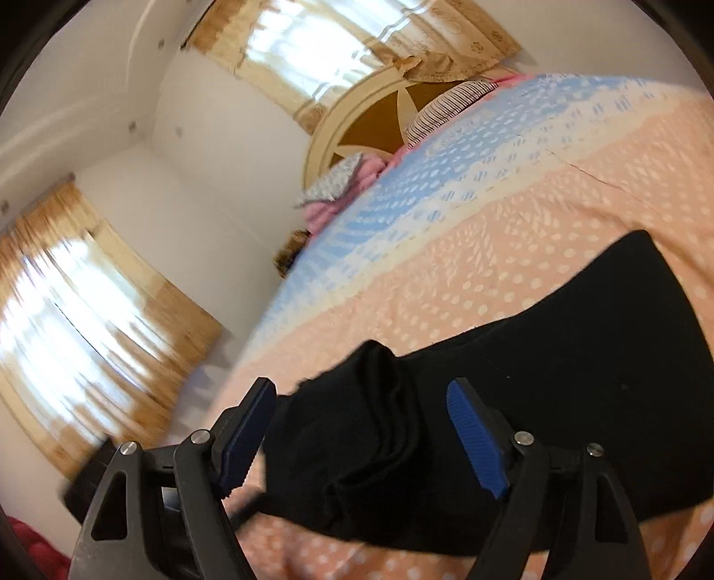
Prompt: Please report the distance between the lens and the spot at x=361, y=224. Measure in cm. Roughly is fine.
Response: It's 88 cm away.

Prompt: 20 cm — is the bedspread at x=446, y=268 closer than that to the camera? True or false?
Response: False

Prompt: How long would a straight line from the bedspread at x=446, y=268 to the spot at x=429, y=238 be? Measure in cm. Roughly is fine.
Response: They're about 12 cm apart.

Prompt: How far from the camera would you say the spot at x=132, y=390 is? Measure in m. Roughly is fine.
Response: 1.11 m, roughly.

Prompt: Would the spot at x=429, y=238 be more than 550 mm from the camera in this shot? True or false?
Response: False

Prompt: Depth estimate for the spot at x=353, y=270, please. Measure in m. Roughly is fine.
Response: Roughly 0.63 m from the viewpoint.

